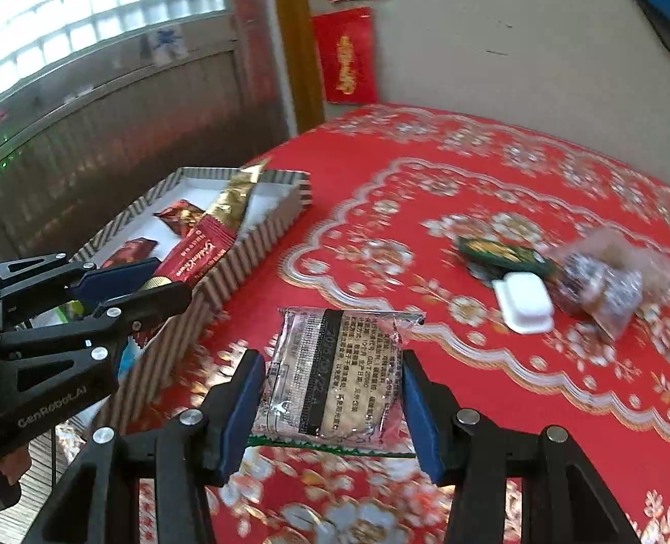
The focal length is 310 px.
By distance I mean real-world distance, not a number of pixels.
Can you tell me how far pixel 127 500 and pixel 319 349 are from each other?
0.08 meters

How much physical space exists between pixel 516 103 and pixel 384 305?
585 millimetres

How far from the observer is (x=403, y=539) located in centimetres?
11.7

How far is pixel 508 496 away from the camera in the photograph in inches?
4.86

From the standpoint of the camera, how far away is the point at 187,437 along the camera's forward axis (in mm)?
64

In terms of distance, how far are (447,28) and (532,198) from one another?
17.88 inches

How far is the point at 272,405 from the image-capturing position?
0.329 feet

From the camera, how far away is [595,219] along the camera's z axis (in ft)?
0.95

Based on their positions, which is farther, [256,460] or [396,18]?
[396,18]

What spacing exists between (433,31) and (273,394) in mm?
734

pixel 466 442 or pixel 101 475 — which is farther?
pixel 466 442

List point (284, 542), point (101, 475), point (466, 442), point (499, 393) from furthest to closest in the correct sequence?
point (499, 393) → point (284, 542) → point (466, 442) → point (101, 475)

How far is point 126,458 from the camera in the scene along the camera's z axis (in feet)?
0.19

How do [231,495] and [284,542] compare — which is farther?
[231,495]

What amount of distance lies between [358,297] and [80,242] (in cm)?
53.8

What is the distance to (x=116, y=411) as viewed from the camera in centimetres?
16.0

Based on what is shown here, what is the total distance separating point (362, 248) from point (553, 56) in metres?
0.59

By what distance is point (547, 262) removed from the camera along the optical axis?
225 millimetres

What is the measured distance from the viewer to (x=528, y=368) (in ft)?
0.59

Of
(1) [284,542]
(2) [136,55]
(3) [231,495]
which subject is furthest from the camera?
(2) [136,55]

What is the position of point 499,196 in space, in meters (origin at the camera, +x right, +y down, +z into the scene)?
(0.199, -0.091, 0.337)

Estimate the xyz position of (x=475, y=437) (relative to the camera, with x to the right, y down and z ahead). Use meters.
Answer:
(0.036, 0.042, 0.065)

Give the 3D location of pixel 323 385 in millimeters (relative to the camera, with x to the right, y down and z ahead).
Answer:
(-4, 39, 103)
